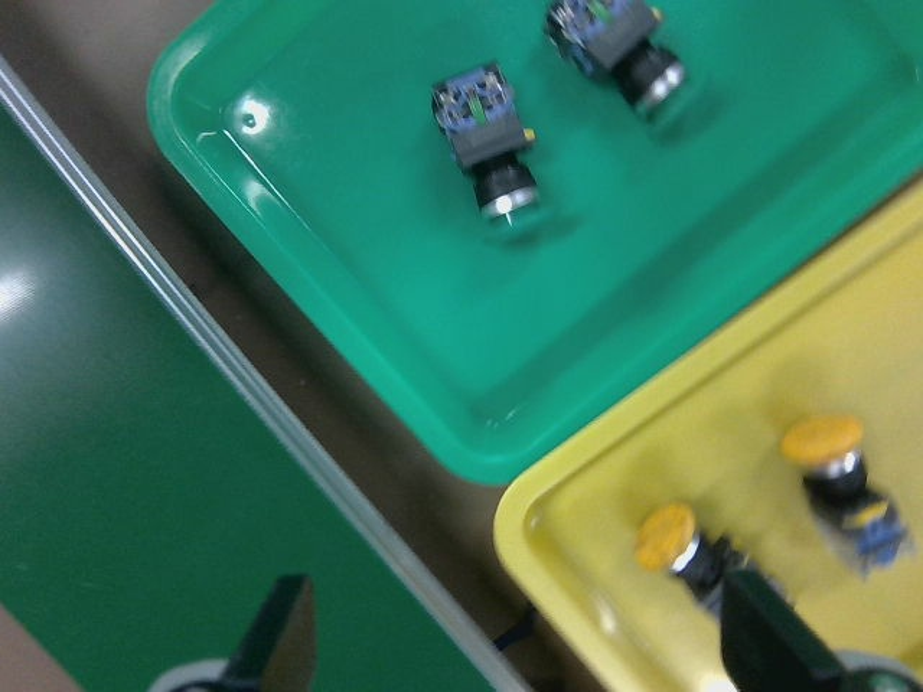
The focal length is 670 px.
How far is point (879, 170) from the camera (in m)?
0.292
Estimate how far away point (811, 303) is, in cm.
34.3
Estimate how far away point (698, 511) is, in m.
0.367
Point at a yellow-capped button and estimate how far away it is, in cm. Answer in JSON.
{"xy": [668, 532], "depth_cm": 33.9}
